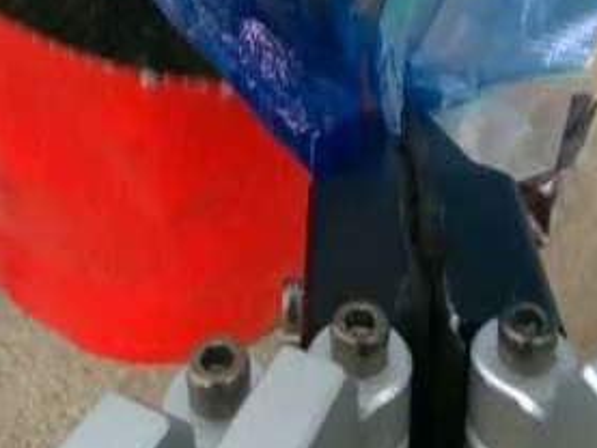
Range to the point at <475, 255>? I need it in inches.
4.1 inches
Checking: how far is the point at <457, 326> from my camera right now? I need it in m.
0.093 meters
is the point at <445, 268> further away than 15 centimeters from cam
no
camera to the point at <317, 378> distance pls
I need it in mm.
80 millimeters
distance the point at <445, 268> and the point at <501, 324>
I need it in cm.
1.4 centimeters
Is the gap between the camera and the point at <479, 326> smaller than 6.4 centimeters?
no
